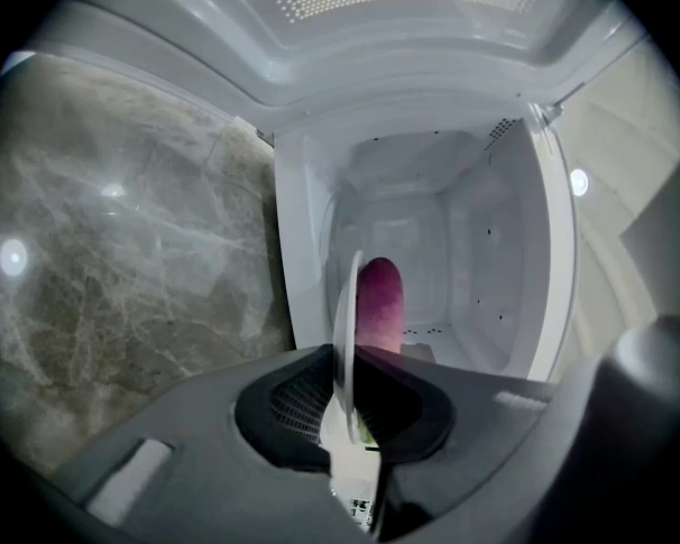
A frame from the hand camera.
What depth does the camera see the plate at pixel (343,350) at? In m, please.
0.098 m
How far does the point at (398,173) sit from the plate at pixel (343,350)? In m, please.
0.246 m
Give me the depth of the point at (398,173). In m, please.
0.221 m
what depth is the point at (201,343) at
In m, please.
0.073 m
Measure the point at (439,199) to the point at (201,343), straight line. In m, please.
0.399 m
